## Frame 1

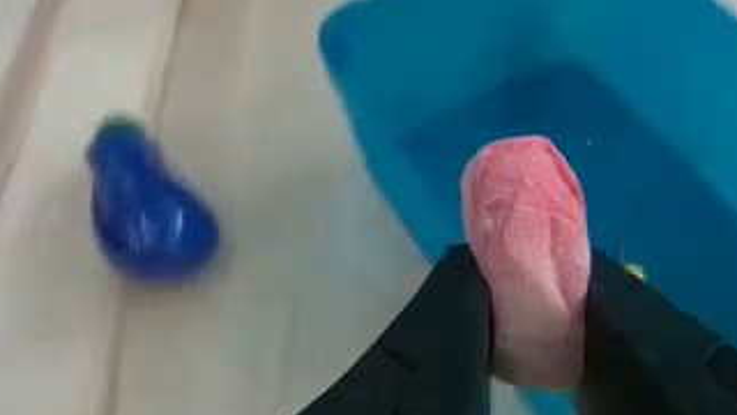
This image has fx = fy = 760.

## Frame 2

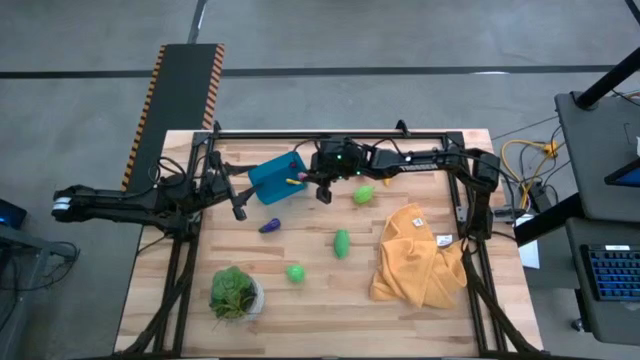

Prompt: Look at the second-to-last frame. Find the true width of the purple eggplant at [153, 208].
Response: Measured across, the purple eggplant at [153, 208] comes to 1.2 inches.

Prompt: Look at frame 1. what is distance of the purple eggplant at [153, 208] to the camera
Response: The z-distance from the camera to the purple eggplant at [153, 208] is 9.9 inches.

